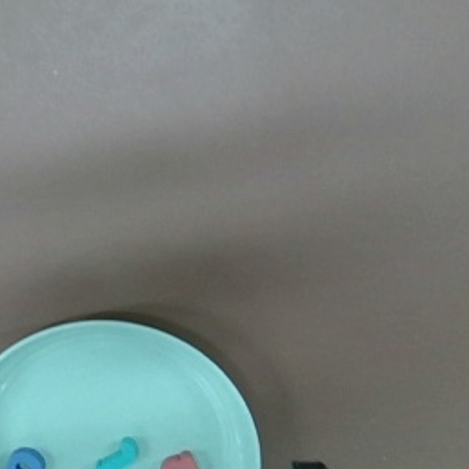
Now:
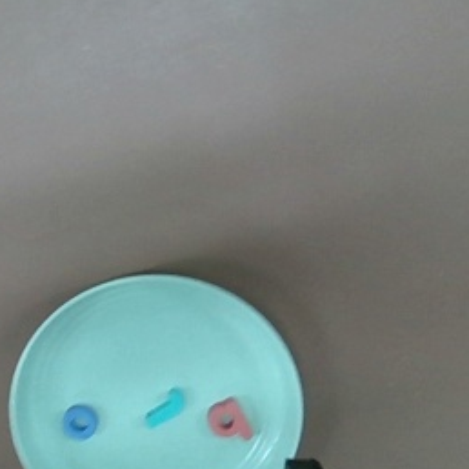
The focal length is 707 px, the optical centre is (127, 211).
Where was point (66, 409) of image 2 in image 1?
[11, 452]
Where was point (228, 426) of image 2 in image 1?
out of view
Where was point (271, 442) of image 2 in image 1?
out of view
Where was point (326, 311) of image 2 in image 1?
[293, 368]
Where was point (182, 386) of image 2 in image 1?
[136, 436]
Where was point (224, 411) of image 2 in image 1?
[178, 465]
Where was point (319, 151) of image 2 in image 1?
[297, 199]
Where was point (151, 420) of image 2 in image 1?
out of view
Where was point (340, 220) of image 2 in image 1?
[315, 274]
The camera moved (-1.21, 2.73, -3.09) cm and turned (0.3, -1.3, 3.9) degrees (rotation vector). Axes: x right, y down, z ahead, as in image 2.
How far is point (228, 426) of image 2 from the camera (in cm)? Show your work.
Match in image 1: out of view, so can't triangulate
Depth by eye ≈ 49.4 cm
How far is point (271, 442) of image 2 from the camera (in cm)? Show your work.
Match in image 1: out of view, so can't triangulate
Depth by eye ≈ 48.7 cm
